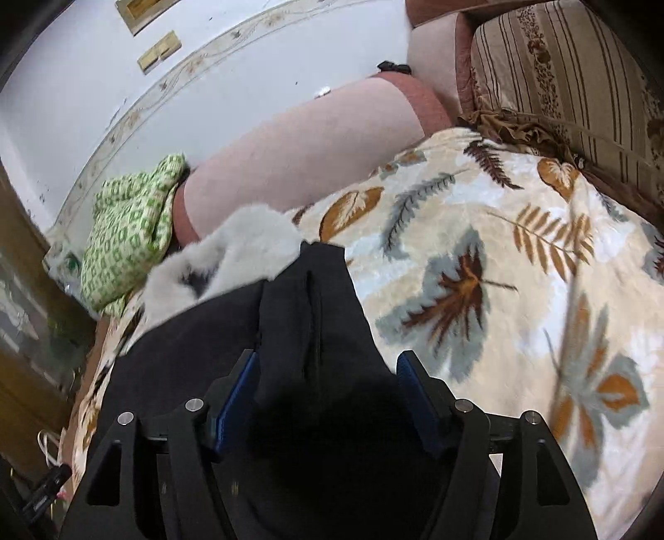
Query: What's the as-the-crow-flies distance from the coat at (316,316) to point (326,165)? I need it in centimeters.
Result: Around 44.2 cm.
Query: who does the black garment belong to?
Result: Can't tell who owns it from a photo.
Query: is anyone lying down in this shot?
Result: No, nobody's there.
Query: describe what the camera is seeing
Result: A black garment with a pale fluffy part lies on a leaf-print cover on a sofa or bed, with cushions and a white wall behind and black gripper fingers in front.
